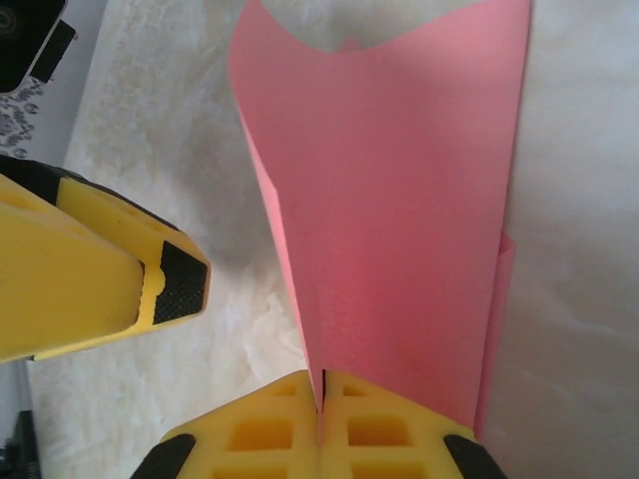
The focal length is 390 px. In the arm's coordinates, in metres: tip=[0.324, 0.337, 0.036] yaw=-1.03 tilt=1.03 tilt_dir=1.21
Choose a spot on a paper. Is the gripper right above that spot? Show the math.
Paper: pixel (380, 144)
Where the gripper would land: (374, 387)
Error right in the image ≈ 0.008 m
Error up in the image ≈ 0.071 m
Image right, in the arm's axes = (cos(yaw), sin(yaw)) = (cos(-1.03), sin(-1.03)) = (0.515, -0.857)
Image up, in the arm's axes = (-sin(yaw), cos(yaw)) = (0.857, 0.515)
Move = error right * image right + error up * image up = 0.008 * (0.515, -0.857) + 0.071 * (0.857, 0.515) = (0.065, 0.030) m
Target = tip + move = (0.324, 0.337) + (0.065, 0.030) = (0.389, 0.367) m
Distance to move = sqrt(0.065^2 + 0.030^2) = 0.072 m
Lined up (within 0.02 m)? 0.072 >= 0.02, so no
